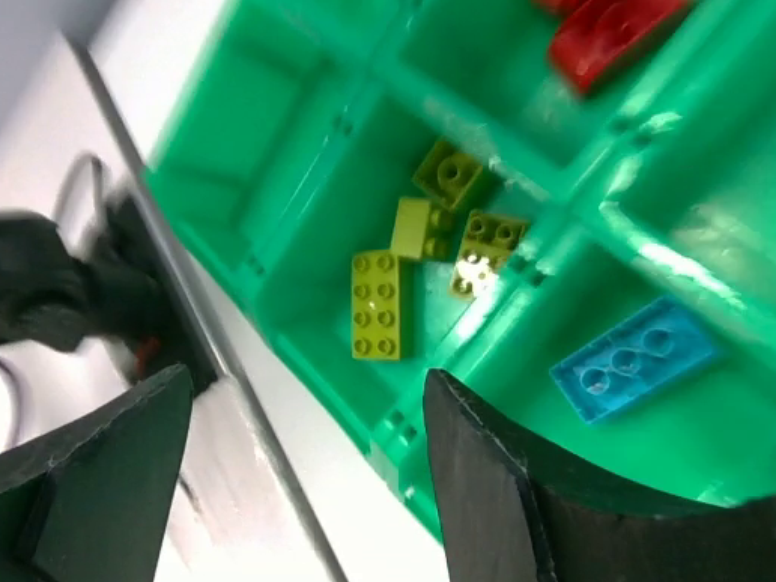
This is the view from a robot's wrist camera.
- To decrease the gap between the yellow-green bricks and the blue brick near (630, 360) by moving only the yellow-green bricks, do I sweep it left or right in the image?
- right
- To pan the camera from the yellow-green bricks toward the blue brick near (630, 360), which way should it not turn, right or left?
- left
